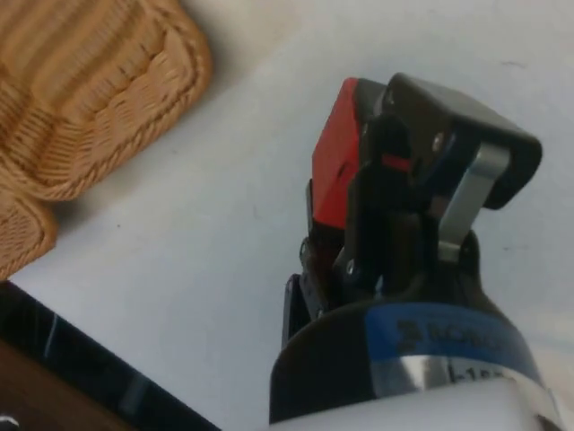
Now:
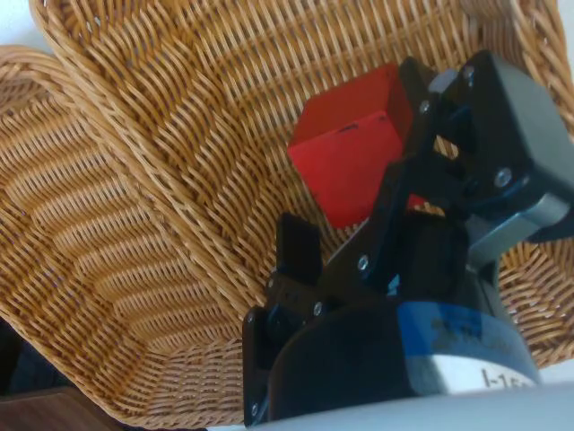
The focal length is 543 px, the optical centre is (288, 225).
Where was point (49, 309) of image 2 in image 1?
out of view
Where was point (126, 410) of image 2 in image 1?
out of view
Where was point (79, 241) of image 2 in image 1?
out of view
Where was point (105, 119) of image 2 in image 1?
out of view
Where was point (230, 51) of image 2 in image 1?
out of view
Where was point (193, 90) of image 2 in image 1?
out of view
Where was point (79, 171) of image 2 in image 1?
out of view
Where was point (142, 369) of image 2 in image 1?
out of view
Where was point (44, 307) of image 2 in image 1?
out of view
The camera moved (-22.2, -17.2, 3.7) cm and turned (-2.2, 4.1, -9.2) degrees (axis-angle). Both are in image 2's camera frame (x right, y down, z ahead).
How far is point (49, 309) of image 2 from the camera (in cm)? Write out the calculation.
In image 1: out of view, so can't triangulate
Depth by eye ≈ 42.7 cm
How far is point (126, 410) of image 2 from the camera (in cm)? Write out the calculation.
In image 1: out of view, so can't triangulate
Depth by eye ≈ 46.3 cm
